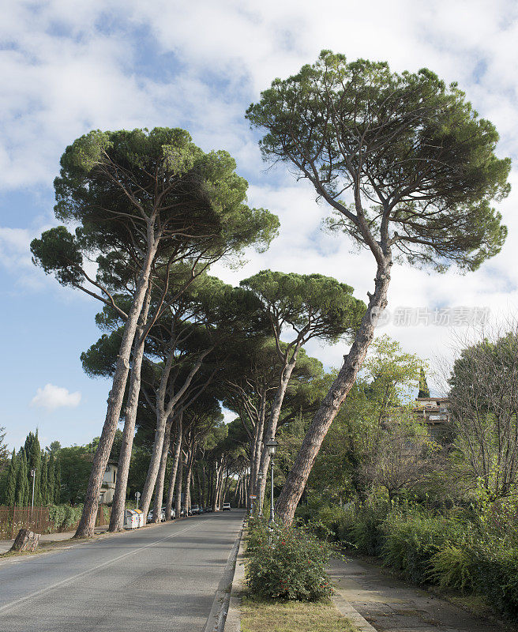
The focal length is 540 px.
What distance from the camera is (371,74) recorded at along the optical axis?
13.1m

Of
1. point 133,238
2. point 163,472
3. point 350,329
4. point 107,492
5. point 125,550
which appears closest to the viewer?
point 125,550

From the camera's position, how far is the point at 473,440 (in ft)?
37.5

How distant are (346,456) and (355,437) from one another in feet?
3.01

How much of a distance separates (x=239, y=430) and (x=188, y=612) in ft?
157

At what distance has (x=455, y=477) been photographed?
1342 cm

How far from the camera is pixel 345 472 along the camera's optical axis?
20.3m

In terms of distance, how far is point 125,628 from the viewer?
19.1 feet

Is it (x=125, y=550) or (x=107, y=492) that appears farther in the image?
(x=107, y=492)

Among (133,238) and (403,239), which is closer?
(403,239)

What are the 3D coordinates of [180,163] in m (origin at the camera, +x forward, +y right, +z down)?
(18.41, -2.70, -5.24)

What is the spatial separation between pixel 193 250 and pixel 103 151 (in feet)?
19.1

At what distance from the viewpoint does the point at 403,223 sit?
14859 mm

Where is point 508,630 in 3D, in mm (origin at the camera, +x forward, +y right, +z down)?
(6637, 3084, 3885)

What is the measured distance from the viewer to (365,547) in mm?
16359

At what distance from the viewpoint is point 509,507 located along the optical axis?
369 inches

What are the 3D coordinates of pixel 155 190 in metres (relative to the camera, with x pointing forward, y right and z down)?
(19.55, -3.79, -4.56)

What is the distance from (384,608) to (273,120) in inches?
455

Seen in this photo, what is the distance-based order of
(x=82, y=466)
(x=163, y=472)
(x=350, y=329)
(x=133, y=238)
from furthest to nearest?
1. (x=82, y=466)
2. (x=163, y=472)
3. (x=350, y=329)
4. (x=133, y=238)

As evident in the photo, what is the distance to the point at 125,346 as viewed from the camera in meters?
18.8

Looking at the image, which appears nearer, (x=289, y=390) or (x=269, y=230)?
(x=269, y=230)

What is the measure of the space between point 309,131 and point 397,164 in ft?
8.28

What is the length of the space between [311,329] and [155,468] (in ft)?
34.7
